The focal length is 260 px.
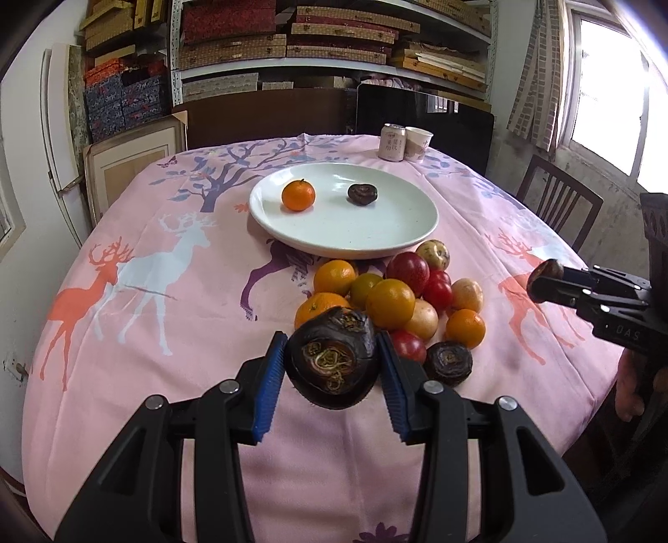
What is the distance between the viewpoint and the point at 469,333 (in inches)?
7.42

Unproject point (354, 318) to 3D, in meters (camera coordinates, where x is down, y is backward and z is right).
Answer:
(0.019, -0.115, 0.011)

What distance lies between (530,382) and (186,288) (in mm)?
345

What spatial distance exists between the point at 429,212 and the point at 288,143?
0.463 m

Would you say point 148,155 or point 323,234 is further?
point 148,155

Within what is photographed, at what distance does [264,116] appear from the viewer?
1.067 meters

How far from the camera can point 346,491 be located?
11.5cm

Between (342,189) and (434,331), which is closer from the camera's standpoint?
(434,331)

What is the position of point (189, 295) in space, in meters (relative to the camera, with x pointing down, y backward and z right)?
(0.020, -0.229, -0.141)

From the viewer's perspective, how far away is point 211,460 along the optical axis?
44 millimetres

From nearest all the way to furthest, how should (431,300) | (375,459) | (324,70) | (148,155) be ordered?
(375,459), (431,300), (148,155), (324,70)

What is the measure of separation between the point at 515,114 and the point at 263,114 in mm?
1484

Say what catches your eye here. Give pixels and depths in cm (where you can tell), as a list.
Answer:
- white plate (400,238)
- table (179,293): 22.9 cm

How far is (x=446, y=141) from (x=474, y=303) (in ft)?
4.704

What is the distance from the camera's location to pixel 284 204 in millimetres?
335

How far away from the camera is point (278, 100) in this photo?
103.6cm

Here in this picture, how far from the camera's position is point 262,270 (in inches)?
10.48

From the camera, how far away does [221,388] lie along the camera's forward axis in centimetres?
7.2
